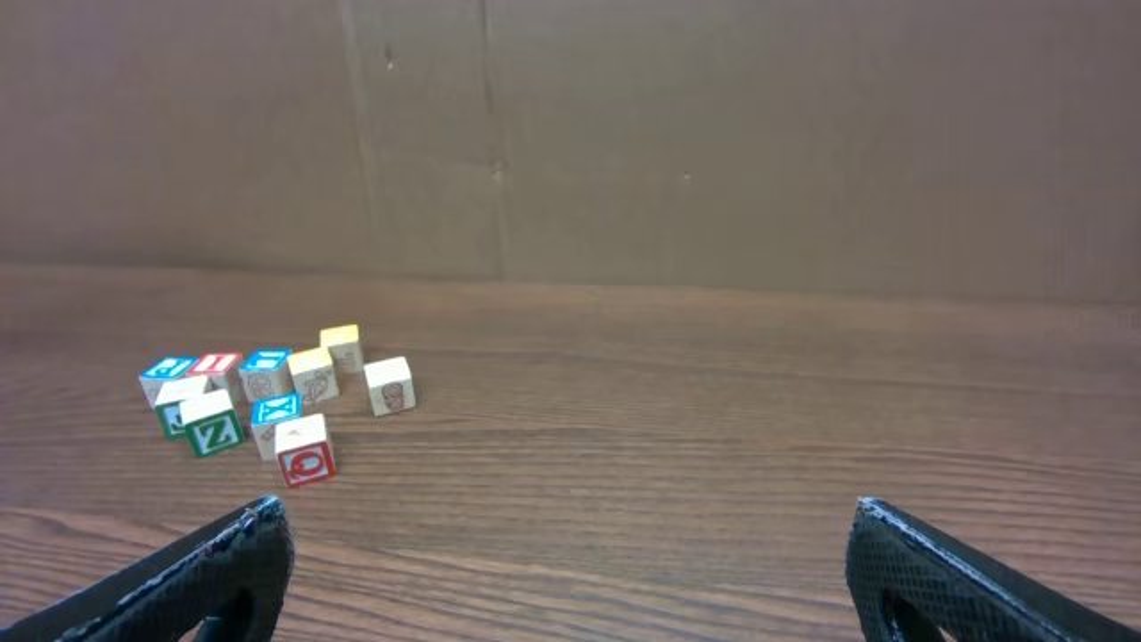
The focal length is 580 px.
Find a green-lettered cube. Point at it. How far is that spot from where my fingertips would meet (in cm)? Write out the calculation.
Where the fingertips would meet: at (564, 531), depth ≈ 9.5 cm
Green-lettered cube: at (211, 425), depth ≈ 38.6 cm
Ahead = object depth − fingertip depth = 38.6 − 9.5 = 29.1 cm
Right of the fingertips ≈ -23.8 cm
Down from the fingertips ≈ 3.7 cm
Distance = √(ahead² + right² + down²) = √(29.1² + (-23.8)² + 3.7²) = 37.8 cm
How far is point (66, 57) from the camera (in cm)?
62.3
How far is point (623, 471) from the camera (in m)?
0.370
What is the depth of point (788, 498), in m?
0.344
